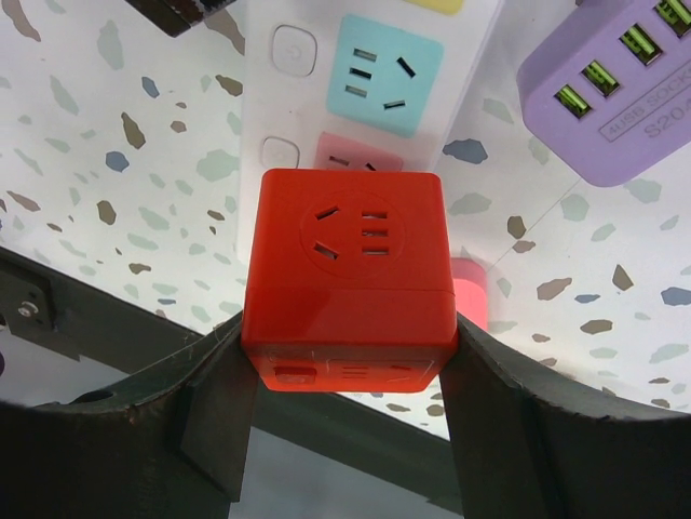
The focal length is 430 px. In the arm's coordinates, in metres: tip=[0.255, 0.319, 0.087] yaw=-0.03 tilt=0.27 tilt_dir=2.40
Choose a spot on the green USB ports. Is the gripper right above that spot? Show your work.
Green USB ports: pixel (603, 76)
Where the gripper would land: (350, 317)
Offset right in the image: about 0.068 m
Offset up in the image: about 0.071 m
Image right, in the arm's axes = (cos(yaw), sin(yaw)) = (cos(-0.03), sin(-0.03)) = (1.000, -0.030)
Image up, in the arm's axes = (-sin(yaw), cos(yaw)) = (0.030, 1.000)
Move = offset right * image right + offset up * image up = 0.068 * (1.000, -0.030) + 0.071 * (0.030, 1.000) = (0.070, 0.069) m
New position = tip + move = (0.255, 0.319) + (0.070, 0.069) = (0.325, 0.388) m
Length of the move = sqrt(0.070^2 + 0.069^2) = 0.098 m
Lined up (within 0.02 m)? 0.098 >= 0.02, so no
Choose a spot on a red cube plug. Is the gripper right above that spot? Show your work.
Red cube plug: pixel (343, 270)
Where the gripper would land: (350, 317)
Offset right in the image: about 0.000 m
Offset up in the image: about 0.028 m
Image right, in the arm's axes = (cos(yaw), sin(yaw)) = (cos(-0.03), sin(-0.03)) = (1.000, -0.030)
Image up, in the arm's axes = (-sin(yaw), cos(yaw)) = (0.030, 1.000)
Move = offset right * image right + offset up * image up = 0.000 * (1.000, -0.030) + 0.028 * (0.030, 1.000) = (0.001, 0.028) m
New position = tip + move = (0.255, 0.319) + (0.001, 0.028) = (0.256, 0.347) m
Length of the move = sqrt(0.001^2 + 0.028^2) = 0.028 m
Lined up (within 0.02 m)? 0.028 >= 0.02, so no
